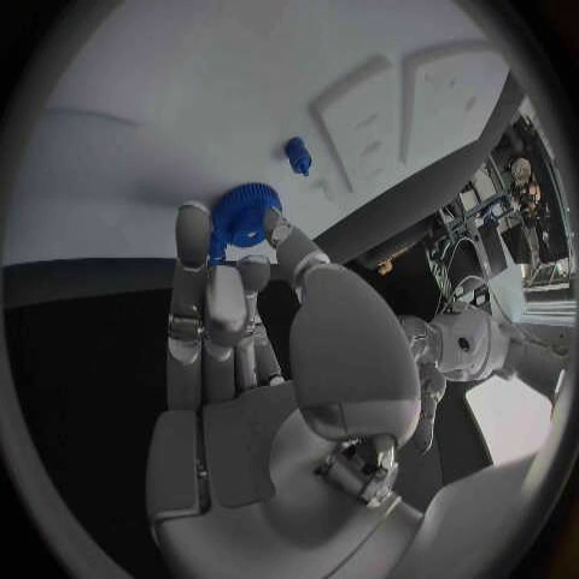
The spot at pixel (311, 218) from the spot at pixel (286, 109), distance?
A) 8 cm B) 5 cm C) 13 cm
C
The spot at pixel (291, 209) from the spot at pixel (384, 204), distance?
A) 19 cm B) 30 cm C) 75 cm D) 47 cm
A
The spot at pixel (218, 146) from the spot at pixel (238, 220), distance?
A) 18 cm B) 10 cm C) 5 cm D) 35 cm
C
